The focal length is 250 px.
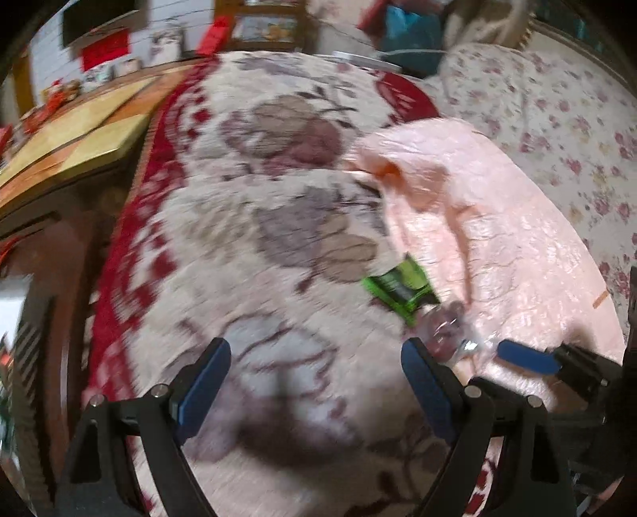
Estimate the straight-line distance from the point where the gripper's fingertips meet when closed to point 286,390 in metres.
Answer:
0.06

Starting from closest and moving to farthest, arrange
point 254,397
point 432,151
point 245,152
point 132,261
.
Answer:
point 254,397
point 132,261
point 432,151
point 245,152

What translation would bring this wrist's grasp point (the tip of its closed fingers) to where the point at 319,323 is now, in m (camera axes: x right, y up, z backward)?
(0.004, -0.004, -0.059)

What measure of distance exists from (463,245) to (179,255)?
265 mm

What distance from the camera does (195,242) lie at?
20.9cm

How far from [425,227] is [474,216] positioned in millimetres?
65

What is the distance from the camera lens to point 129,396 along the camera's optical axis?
0.13m

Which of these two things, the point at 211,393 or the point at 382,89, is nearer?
the point at 211,393

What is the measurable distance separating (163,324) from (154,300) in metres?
0.03

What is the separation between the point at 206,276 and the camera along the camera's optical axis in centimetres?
19.3

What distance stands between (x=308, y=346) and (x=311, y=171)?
24.6cm

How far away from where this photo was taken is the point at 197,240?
0.692 ft

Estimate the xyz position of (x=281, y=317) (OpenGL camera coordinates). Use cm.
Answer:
(-2.6, -3.3, -18.7)

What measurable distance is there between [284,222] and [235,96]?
225 mm

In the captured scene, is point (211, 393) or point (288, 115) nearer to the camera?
point (211, 393)

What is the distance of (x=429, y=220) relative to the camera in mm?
239

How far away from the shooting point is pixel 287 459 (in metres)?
0.13

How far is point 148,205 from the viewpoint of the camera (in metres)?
0.23

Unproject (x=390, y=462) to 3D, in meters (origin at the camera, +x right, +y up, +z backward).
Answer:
(0.057, -0.142, -0.138)

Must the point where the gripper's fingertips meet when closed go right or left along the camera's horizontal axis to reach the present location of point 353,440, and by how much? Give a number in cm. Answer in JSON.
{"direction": "right", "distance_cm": 2.6}

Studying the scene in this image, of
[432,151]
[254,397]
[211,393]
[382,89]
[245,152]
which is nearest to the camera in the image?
[211,393]

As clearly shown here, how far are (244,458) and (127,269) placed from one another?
7.67 inches

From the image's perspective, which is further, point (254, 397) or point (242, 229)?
point (242, 229)

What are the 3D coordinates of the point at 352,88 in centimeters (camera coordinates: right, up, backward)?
(6.2, 30.6, -31.6)

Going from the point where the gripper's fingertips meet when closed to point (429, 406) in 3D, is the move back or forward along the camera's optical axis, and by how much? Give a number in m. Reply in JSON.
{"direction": "back", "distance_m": 0.053}

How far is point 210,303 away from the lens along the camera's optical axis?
0.595ft

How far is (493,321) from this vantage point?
163 millimetres
